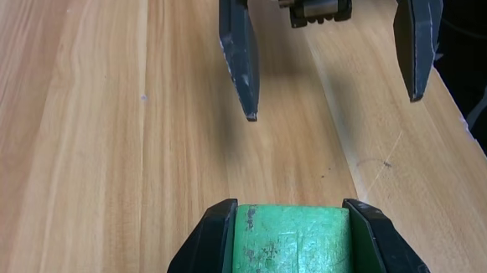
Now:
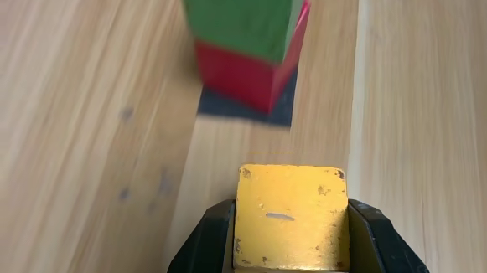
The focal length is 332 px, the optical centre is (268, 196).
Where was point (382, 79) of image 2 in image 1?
hidden
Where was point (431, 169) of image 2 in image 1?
out of view
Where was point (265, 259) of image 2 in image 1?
moved
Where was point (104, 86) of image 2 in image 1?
out of view
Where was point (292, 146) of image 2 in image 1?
out of view
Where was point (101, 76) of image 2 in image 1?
out of view
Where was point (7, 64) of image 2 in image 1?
out of view
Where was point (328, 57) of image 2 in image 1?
hidden
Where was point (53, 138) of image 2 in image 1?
out of view
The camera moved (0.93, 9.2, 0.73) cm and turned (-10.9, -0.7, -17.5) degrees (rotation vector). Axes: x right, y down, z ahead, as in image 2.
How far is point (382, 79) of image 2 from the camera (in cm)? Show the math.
In image 1: hidden, so can't triangulate
Depth ≈ 18.4 cm
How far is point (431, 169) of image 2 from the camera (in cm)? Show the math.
In image 1: out of view, so can't triangulate
Depth ≈ 16.8 cm
